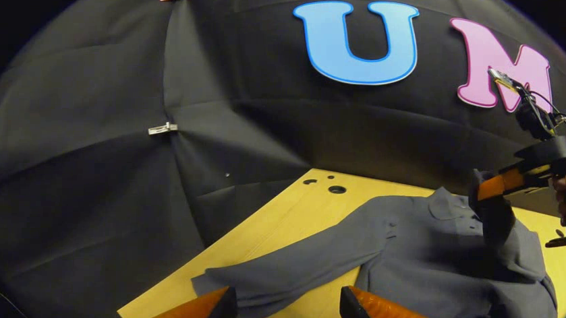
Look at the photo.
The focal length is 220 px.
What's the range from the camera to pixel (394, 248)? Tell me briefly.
Somewhere near 329 mm.
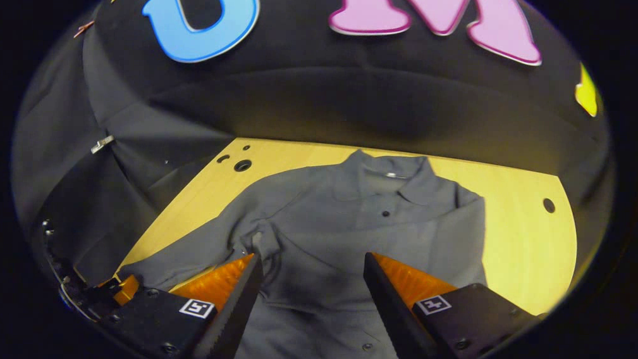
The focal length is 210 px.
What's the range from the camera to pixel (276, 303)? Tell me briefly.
Somewhere near 247 mm.
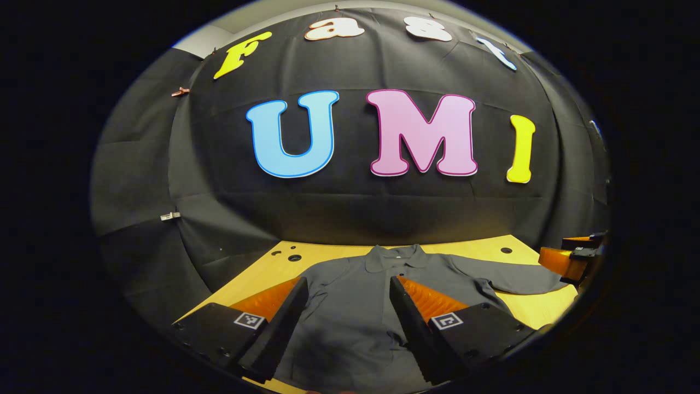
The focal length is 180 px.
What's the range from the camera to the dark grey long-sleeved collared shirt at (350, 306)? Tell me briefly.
Somewhere near 339 mm.
